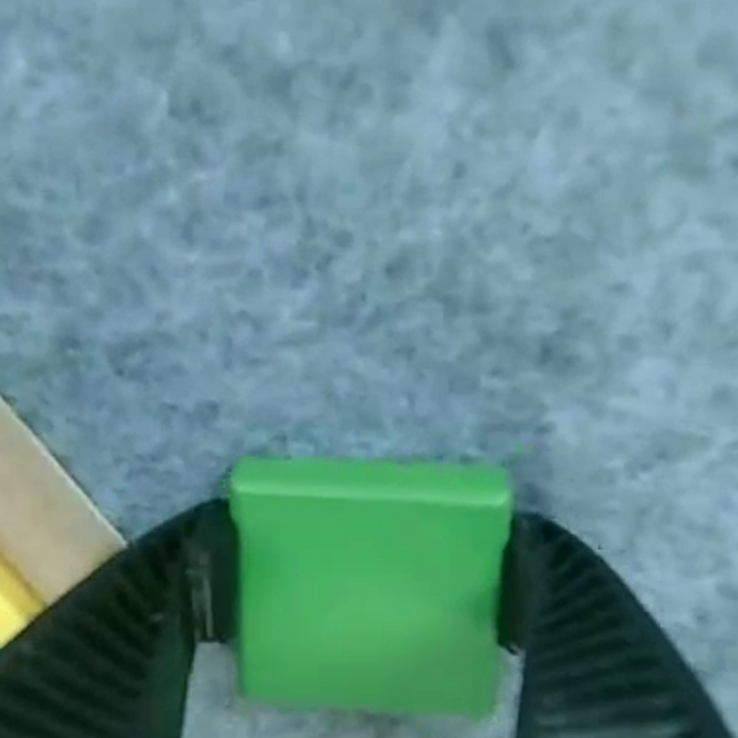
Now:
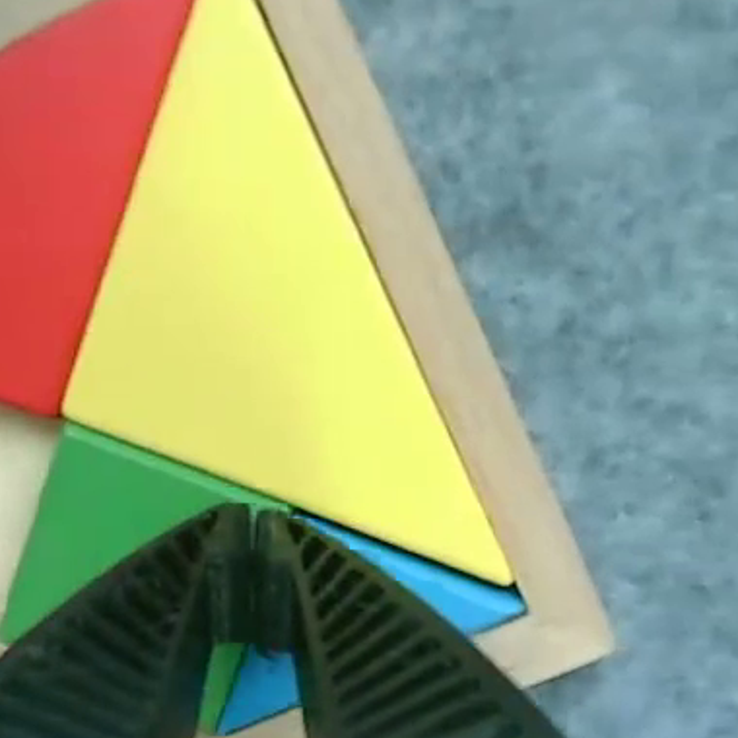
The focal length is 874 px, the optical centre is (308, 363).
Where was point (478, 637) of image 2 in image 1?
hidden
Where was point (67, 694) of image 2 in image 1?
on the gripper
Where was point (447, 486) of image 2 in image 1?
out of view
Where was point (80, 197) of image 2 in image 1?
out of view
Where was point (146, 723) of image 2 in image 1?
on the gripper
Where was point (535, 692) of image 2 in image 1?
hidden
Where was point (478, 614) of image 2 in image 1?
hidden
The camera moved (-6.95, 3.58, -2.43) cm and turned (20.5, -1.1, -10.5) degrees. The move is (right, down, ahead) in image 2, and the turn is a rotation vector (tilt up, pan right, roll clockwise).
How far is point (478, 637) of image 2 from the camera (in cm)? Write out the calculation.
Same point in image 1: hidden, so can't triangulate
Depth by eye ≈ 12.5 cm
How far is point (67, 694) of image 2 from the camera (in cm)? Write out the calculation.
Same point in image 1: it moves with the camera, so can't triangulate
Depth by eye ≈ 8.7 cm
